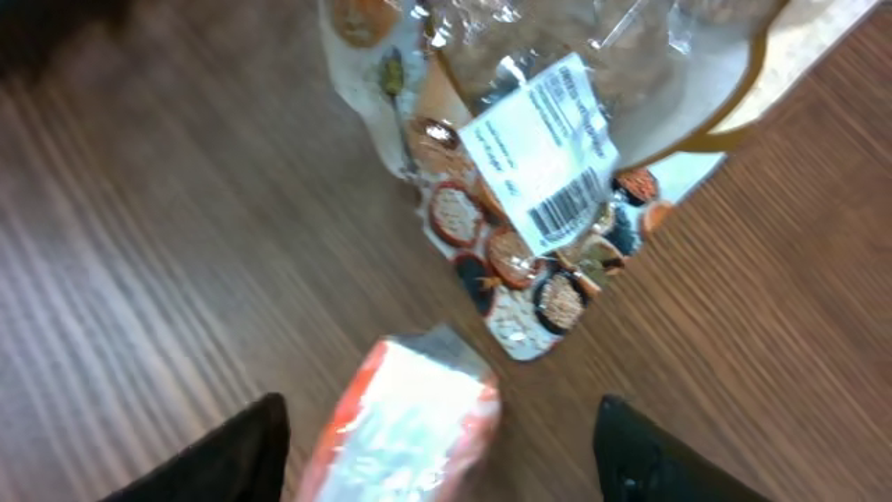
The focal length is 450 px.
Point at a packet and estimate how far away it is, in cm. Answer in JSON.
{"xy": [407, 434], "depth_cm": 8.3}
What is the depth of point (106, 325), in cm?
16.1
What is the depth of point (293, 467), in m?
0.15
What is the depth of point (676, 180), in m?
0.16
